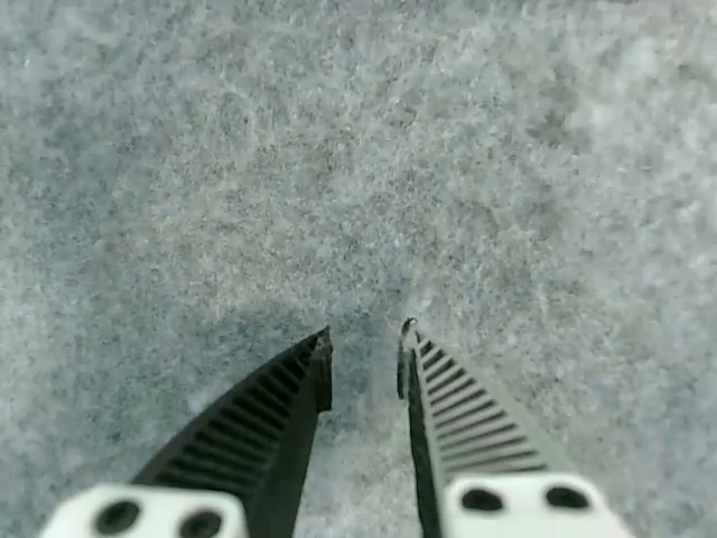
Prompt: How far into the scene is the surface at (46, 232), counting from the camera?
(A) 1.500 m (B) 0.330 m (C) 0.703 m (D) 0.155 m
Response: (D) 0.155 m

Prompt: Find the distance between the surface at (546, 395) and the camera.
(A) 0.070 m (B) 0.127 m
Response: (B) 0.127 m

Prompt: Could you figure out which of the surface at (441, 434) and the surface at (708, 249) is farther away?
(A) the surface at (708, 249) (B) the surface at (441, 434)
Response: (A) the surface at (708, 249)

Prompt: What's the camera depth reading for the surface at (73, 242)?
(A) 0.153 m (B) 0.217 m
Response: (A) 0.153 m

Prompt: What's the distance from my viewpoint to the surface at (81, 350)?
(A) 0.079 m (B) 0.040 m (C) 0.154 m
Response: (C) 0.154 m

